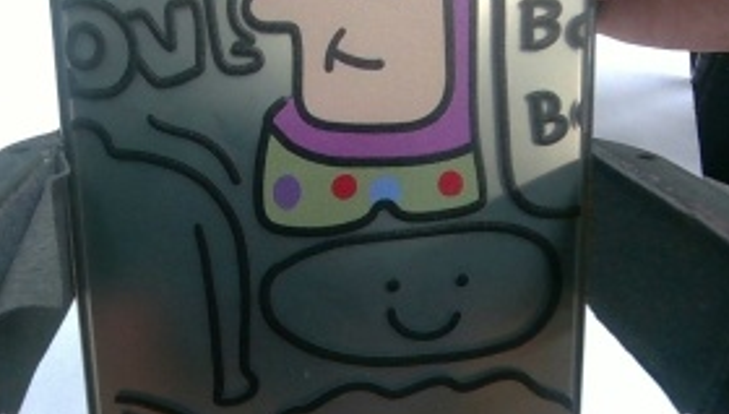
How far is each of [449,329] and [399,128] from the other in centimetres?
3.1

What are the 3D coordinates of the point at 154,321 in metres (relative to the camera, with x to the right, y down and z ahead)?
(-0.029, 0.016, 0.076)

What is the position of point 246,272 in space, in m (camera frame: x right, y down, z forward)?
(-0.017, 0.009, 0.078)

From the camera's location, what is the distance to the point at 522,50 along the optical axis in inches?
3.19

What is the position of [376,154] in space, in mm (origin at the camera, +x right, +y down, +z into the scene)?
(1, -7, 79)

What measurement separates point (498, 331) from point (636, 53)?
0.36 m

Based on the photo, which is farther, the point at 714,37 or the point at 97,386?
the point at 714,37

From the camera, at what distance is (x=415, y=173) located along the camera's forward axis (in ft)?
0.27

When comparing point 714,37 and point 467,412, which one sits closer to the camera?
point 467,412

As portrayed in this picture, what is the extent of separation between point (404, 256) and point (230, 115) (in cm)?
3.2

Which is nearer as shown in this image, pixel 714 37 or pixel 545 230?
pixel 545 230

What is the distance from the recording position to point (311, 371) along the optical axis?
84 mm

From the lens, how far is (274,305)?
0.08 metres

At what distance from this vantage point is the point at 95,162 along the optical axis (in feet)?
0.24

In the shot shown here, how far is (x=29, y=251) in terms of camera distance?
0.07 meters

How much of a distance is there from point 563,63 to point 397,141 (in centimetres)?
2.6

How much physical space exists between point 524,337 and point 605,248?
0.02 metres

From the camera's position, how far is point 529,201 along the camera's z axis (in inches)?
3.38

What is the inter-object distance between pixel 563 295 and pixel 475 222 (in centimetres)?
1.8

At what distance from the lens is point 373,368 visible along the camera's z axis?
3.39 inches

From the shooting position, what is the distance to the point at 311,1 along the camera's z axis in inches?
2.87
